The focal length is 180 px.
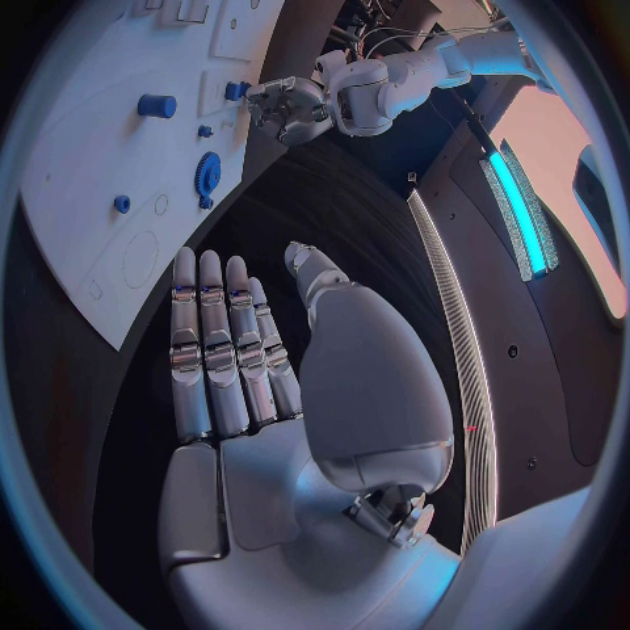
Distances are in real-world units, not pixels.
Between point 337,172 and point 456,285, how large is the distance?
1.509m

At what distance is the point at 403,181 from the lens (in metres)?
2.889

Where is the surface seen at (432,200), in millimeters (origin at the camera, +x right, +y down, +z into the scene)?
(1982, -1496, 2244)

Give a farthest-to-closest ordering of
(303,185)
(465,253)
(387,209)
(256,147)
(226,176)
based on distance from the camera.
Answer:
(387,209) → (465,253) → (303,185) → (256,147) → (226,176)

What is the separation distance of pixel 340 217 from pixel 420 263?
3.338 ft

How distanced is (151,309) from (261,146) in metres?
0.422

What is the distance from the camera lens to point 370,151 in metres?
2.639

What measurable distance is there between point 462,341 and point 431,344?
1.446 feet

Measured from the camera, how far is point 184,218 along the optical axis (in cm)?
22.6

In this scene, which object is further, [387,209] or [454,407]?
[387,209]

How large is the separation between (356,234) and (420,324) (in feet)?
2.084

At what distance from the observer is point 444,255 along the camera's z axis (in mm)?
1637

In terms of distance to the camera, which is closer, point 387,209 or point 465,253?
point 465,253

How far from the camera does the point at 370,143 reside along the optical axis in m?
2.547

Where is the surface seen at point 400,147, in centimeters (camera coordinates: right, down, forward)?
(169.1, -250.0, 248.3)

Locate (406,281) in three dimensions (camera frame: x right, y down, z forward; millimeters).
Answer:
(700, -198, 1175)

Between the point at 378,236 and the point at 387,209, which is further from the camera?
the point at 387,209

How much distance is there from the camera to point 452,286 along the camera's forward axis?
1391mm

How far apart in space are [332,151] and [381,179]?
4.139ft

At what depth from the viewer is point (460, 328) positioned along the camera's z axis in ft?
3.806

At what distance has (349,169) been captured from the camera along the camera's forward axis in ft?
6.462

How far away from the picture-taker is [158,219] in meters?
0.167

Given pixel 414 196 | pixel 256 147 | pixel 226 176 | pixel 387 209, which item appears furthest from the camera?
pixel 414 196
